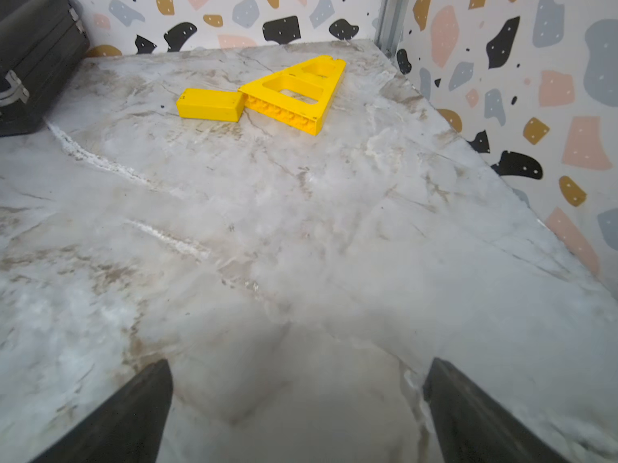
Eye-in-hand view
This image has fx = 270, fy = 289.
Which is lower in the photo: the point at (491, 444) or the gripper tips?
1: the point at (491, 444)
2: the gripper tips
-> 1
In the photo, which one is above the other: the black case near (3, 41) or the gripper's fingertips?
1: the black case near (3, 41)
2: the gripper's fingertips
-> 1
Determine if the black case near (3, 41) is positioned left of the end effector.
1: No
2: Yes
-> 2
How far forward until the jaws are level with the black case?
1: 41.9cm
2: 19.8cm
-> 2
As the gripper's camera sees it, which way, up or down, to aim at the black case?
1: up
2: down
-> 1
